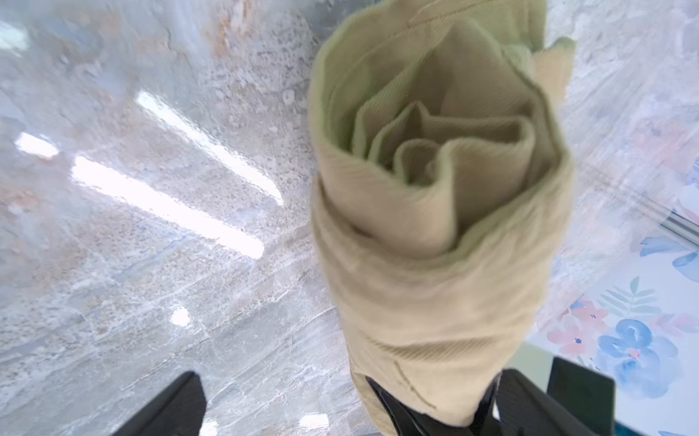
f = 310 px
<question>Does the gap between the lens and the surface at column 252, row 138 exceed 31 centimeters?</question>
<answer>nope</answer>
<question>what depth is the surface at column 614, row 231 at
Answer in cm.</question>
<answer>53.4</answer>
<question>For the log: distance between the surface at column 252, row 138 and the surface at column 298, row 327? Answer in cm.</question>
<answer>15.4</answer>
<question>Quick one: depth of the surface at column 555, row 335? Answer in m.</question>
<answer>0.765</answer>
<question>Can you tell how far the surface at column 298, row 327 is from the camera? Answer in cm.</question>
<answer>24.5</answer>
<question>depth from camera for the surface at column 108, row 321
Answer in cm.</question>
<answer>16.0</answer>
